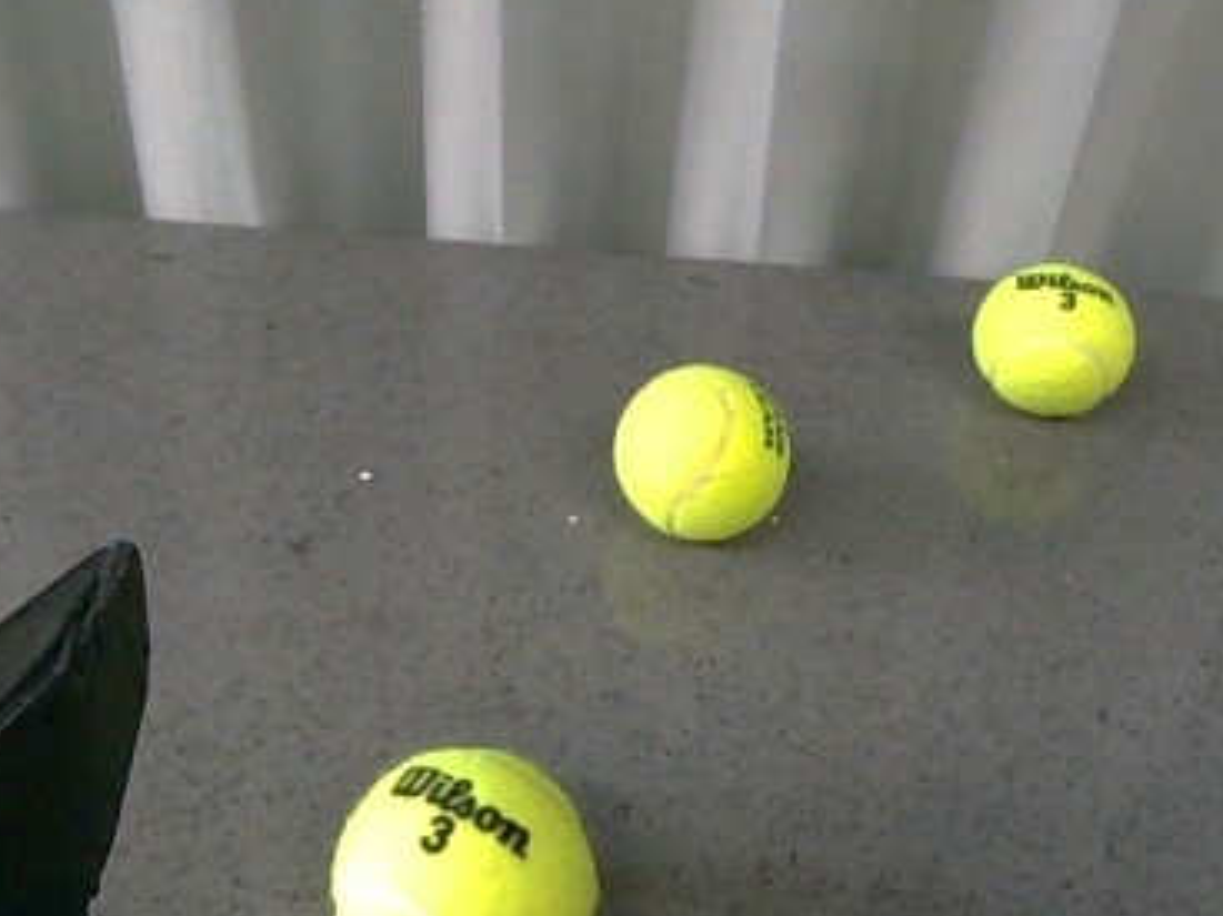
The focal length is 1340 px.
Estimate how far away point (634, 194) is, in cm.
71.4
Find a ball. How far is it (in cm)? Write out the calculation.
Pixel: (461, 871)
Endpoints: (334, 889), (598, 889)
Size in the image = 598 - 334 = 264 px
True size ≈ 6.7 cm
Distance from the camera = focal length * true size / size in the image = 1340 * 6.7 / 264 = 34.0 cm
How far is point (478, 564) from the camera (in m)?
0.50
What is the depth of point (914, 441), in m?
0.58
